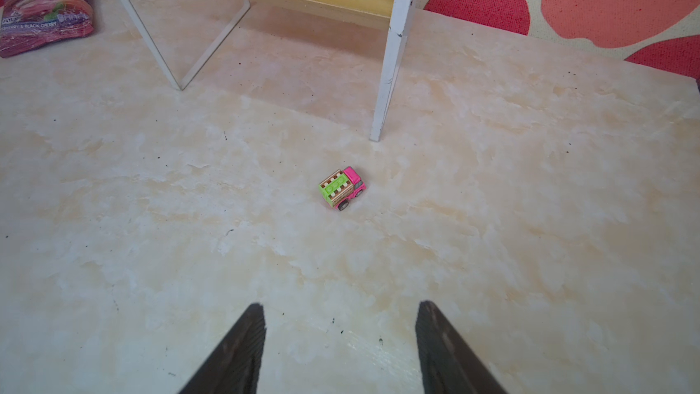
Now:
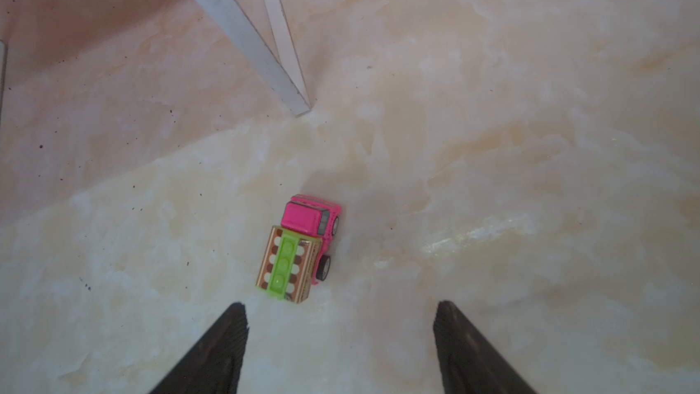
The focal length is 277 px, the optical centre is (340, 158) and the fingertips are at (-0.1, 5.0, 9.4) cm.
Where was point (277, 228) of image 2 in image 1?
[340, 170]
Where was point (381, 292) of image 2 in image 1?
[360, 234]
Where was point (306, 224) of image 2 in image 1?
[352, 177]
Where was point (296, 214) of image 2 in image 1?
[351, 171]
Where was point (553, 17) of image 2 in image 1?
[507, 183]
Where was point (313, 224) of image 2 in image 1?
[355, 180]
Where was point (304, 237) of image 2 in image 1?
[349, 181]
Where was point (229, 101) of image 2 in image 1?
[342, 111]
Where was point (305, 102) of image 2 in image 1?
[377, 137]
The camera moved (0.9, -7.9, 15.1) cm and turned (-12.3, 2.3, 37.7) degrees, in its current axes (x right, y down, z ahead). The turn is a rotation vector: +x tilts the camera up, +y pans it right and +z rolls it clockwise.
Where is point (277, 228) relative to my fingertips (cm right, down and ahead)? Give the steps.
Same point in image 1: (340, 170)
Lens distortion: small
Without the rotation = (340, 170) rotated by (12.3, -2.3, -37.7) degrees = (318, 115)
Shift in y = 115 − 228 = -113 px
Pixels from centre = 115 − 158 = -43 px
Depth = (focal length × move down − pixels from centre × move ahead) / shift = (277 × (-7.9) − (-43) × 15.1) / (-113) = (-2188.3 − (-649.3)) / (-113) = -1539 / (-113) = 13.6 cm
Right of the camera ≈ -3.1 cm
Down from the camera ≈ 3.2 cm
From the fingertips = (right, down, depth) − fingertips = (-3.1, 3.2, 13.6) − (-0.1, 5.0, 9.4) = (-3.0, -1.8, 4.2) cm
Would closing now pinch that exact spot? no
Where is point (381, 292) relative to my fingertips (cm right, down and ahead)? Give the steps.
Same point in image 1: (360, 234)
Lens distortion: small
Without the rotation = (360, 234) rotated by (12.3, -2.3, -37.7) degrees = (372, 153)
Shift in y = 153 − 292 = -139 px
Pixels from centre = 153 − 158 = -5 px
Depth = (focal length × move down − pixels from centre × move ahead) / shift = (277 × (-7.9) − (-5) × 15.1) / (-139) = (-2188.3 − (-75.5)) / (-139) = -2112.8 / (-139) = 15.2 cm
Right of the camera ≈ 2.3 cm
Down from the camera ≈ 6.9 cm
From the fingertips = (right, down, depth) − fingertips = (2.3, 6.9, 15.2) − (-0.1, 5.0, 9.4) = (2.4, 1.9, 5.8) cm
Would closing now pinch that exact spot? no
